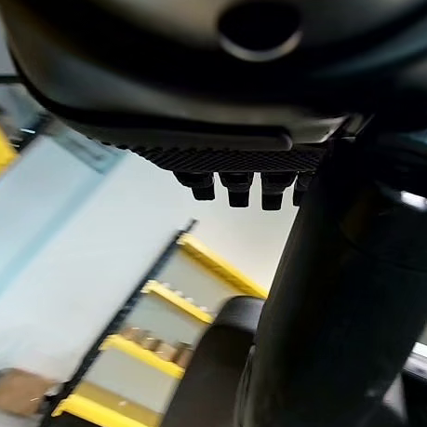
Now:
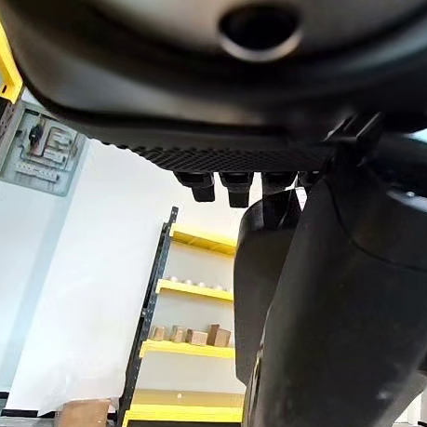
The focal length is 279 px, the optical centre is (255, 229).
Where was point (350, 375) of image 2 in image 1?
on the gripper
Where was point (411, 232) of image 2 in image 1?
on the gripper
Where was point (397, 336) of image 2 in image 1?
on the gripper
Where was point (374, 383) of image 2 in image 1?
on the gripper
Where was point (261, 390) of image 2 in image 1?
on the gripper
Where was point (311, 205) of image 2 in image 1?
on the gripper
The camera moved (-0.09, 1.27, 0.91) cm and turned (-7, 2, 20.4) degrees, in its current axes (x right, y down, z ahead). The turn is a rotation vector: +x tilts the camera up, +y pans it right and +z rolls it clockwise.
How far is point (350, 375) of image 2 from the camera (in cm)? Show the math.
Match in image 1: it moves with the camera, so can't triangulate
Depth by eye ≈ 7.3 cm
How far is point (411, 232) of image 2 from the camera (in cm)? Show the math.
Match in image 1: it moves with the camera, so can't triangulate
Depth by eye ≈ 5.7 cm
